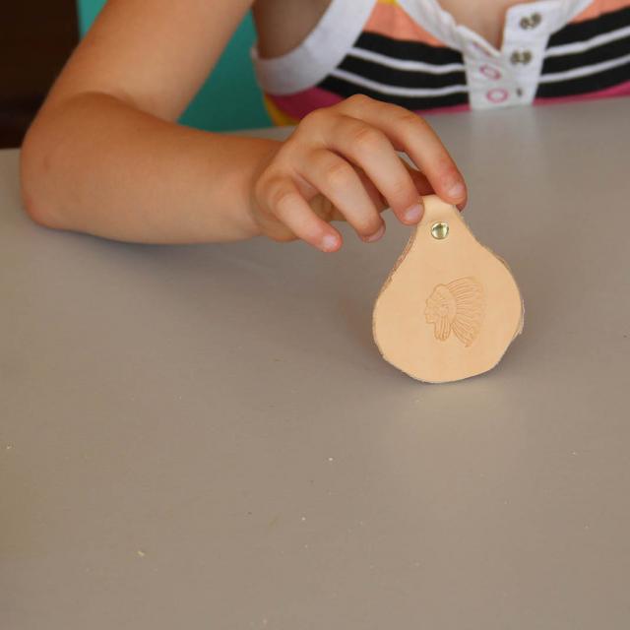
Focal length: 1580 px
To grasp the leather keychain @ (x=446, y=301), what opening width is needed, in millimetres? Just the number.

66

How far from the camera would you say the leather keychain @ (x=446, y=301) is, in millimetres? Just the number.

725

